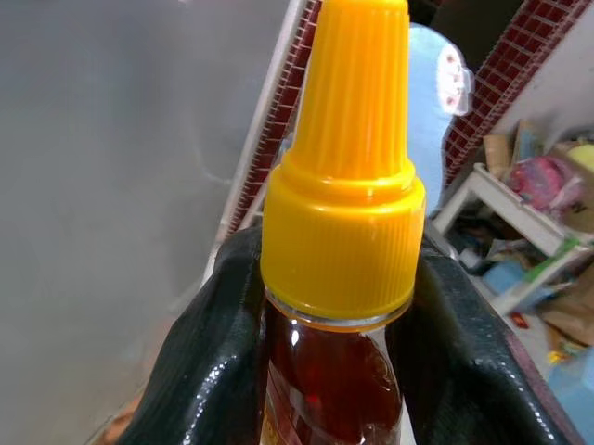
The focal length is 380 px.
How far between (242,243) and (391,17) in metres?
0.048

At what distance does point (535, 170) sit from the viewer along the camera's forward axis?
4.155 feet

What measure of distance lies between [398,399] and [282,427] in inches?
0.97

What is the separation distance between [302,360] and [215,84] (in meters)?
0.318

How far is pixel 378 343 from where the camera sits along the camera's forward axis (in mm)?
68

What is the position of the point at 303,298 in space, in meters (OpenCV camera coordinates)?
(0.001, 0.014, 0.061)

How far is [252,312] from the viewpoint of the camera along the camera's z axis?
0.061 m

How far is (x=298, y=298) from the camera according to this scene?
0.203 feet

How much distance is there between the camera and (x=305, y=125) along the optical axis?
0.196 ft

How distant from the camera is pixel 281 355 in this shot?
71 mm

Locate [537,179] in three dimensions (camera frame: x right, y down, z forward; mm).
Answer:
(807, -120, 1260)

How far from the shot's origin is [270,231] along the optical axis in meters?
0.063

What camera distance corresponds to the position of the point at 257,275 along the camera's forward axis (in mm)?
69

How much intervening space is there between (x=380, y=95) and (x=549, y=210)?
4.658 ft

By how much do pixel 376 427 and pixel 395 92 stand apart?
0.062 m

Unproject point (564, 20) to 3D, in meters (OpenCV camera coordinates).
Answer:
(0.786, -0.568, 1.112)

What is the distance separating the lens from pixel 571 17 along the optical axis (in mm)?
1103
